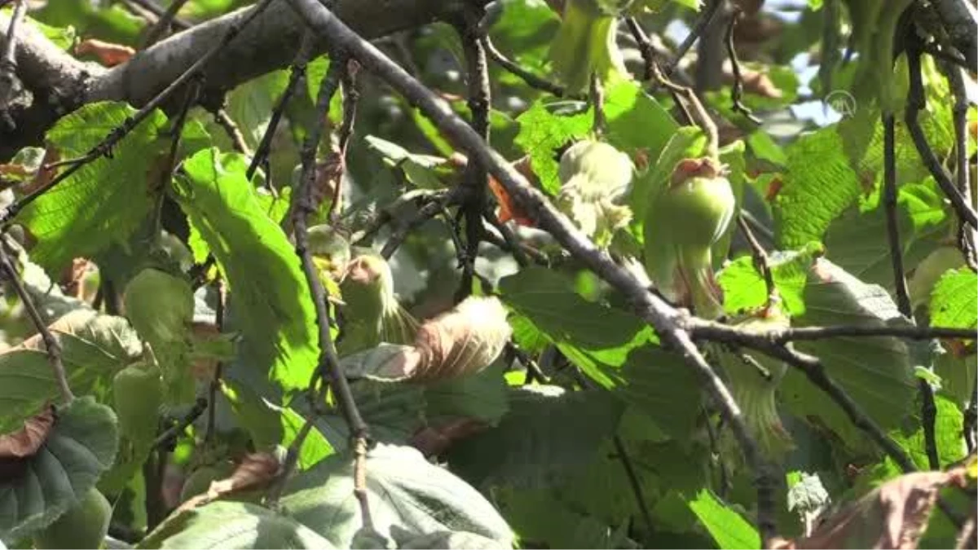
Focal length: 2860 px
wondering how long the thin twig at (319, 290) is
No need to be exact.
6 in

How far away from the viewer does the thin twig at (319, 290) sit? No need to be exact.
31 in

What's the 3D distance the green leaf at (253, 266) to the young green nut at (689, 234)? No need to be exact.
6 in

